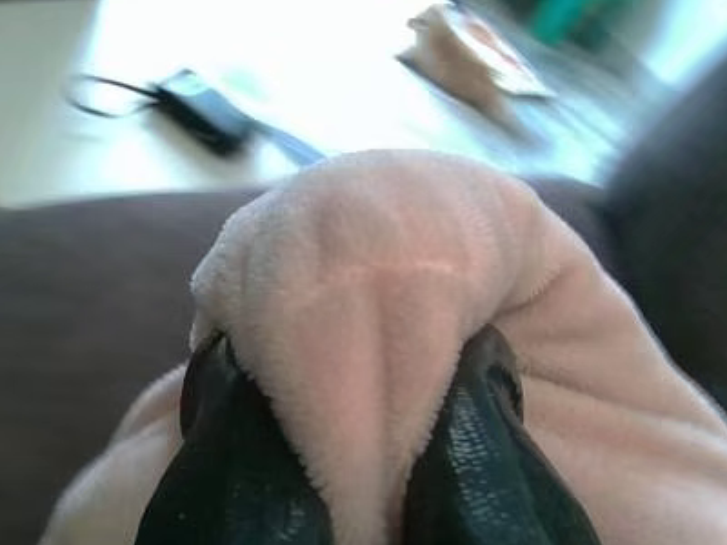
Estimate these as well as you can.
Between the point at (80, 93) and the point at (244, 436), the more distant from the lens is the point at (80, 93).
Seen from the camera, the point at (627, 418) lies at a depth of 116 mm.
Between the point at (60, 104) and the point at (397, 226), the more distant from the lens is the point at (60, 104).
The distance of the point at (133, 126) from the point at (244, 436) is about 762 mm.
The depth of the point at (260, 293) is 67 mm.
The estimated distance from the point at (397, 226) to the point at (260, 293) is 16 mm.
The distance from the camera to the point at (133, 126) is 766 mm.
